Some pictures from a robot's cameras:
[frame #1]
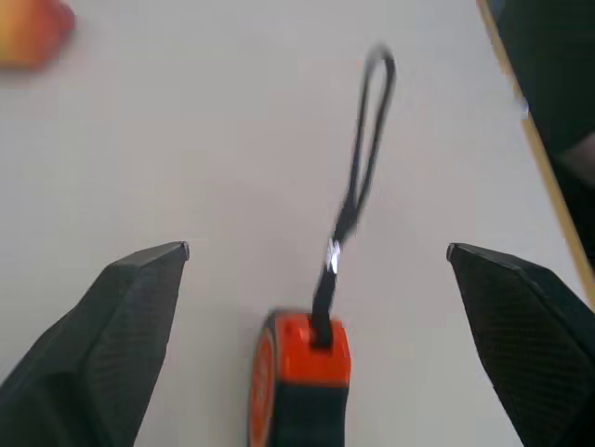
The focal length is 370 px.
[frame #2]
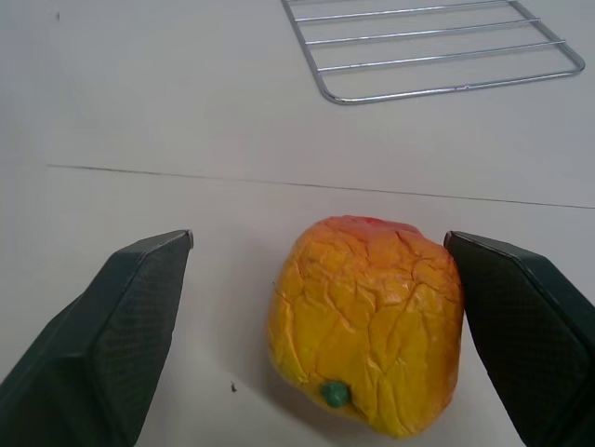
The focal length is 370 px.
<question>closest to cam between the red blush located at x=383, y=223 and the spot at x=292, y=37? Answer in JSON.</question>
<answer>{"value": "red blush located at x=383, y=223"}</answer>
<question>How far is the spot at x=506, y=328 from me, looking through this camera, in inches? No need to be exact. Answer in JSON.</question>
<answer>{"value_in": 3}</answer>
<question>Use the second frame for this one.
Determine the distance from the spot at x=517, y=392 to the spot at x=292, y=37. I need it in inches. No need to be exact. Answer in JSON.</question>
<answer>{"value_in": 9}</answer>
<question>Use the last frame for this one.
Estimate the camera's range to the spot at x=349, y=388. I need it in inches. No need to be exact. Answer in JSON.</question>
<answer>{"value_in": 3}</answer>
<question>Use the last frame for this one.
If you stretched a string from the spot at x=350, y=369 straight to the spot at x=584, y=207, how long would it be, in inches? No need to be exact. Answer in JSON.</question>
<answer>{"value_in": 6}</answer>
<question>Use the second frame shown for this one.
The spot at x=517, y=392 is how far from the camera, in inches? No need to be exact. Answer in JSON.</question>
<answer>{"value_in": 3}</answer>
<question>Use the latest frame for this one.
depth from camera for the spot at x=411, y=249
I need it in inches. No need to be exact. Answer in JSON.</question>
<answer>{"value_in": 4}</answer>
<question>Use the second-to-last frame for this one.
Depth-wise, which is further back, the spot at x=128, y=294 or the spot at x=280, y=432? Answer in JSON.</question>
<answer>{"value": "spot at x=280, y=432"}</answer>
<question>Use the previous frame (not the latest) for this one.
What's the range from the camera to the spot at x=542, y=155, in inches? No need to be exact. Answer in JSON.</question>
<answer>{"value_in": 12}</answer>
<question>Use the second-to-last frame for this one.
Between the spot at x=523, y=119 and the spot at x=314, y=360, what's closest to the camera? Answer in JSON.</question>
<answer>{"value": "spot at x=314, y=360"}</answer>
